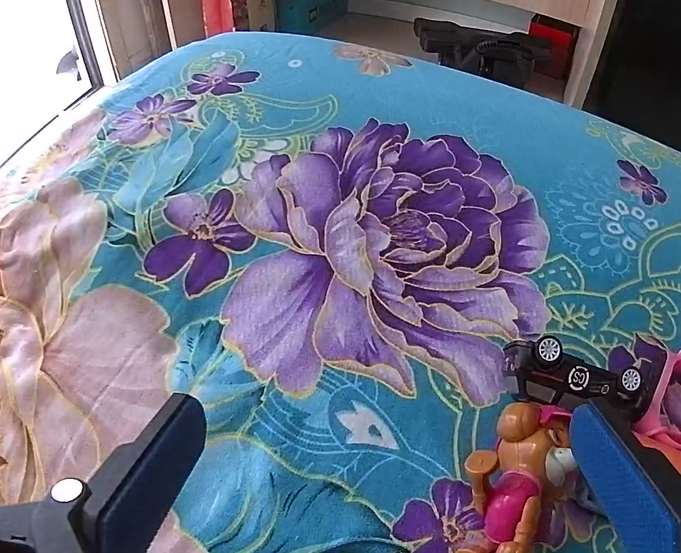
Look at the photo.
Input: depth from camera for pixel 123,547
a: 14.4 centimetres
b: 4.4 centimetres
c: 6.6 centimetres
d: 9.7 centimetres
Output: c
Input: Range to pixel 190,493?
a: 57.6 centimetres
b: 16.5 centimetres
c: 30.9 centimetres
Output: b
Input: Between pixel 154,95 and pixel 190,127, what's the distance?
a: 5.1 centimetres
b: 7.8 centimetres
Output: b
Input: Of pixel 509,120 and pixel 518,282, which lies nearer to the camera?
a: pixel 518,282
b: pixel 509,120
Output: a
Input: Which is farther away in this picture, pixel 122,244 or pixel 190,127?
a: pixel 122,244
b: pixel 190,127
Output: b
